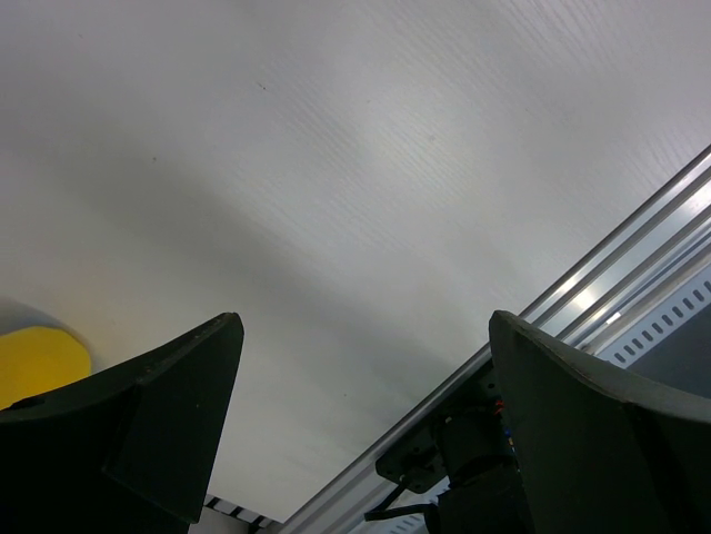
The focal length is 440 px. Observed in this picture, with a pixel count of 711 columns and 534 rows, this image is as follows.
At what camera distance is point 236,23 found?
253 mm

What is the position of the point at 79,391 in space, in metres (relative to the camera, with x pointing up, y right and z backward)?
(-0.023, -0.054, -0.082)

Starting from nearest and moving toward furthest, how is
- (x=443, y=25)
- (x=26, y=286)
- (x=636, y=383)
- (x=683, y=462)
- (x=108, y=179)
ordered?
(x=683, y=462) < (x=636, y=383) < (x=443, y=25) < (x=108, y=179) < (x=26, y=286)

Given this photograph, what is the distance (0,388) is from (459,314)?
329 millimetres

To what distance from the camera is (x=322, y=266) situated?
0.334 meters

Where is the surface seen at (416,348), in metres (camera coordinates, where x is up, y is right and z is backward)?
(-0.071, 0.048, -0.381)

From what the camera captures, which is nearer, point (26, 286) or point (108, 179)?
point (108, 179)

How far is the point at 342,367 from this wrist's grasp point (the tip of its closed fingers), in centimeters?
24.3

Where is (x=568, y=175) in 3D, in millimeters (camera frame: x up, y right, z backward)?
(69, 154, -321)

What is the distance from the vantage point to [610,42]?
28.0cm

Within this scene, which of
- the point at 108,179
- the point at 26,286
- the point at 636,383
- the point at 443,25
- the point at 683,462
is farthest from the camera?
the point at 26,286

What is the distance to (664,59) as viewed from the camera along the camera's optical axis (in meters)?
0.289

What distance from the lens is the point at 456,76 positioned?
280 millimetres

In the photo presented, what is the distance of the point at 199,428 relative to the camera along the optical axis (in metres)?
0.113

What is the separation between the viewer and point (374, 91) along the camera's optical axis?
0.279 m

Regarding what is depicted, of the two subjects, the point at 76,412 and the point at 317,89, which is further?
the point at 317,89

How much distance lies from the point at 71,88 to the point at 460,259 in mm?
286

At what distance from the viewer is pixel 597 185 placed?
327 mm

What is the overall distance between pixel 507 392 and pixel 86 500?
107 mm

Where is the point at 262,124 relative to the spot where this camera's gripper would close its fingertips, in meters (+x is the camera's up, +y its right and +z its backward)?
(0.112, -0.065, -0.131)

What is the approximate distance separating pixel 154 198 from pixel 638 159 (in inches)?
13.81

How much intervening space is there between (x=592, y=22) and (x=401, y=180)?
0.156 m

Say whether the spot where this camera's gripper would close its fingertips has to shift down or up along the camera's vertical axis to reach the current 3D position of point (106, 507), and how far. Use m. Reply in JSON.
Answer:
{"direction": "down", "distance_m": 0.023}

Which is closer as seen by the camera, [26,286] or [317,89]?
[317,89]

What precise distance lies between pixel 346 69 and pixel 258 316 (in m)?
0.195

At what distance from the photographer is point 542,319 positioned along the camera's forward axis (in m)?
0.381

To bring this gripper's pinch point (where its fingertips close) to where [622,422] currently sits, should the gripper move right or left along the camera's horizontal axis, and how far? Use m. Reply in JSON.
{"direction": "right", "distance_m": 0.042}
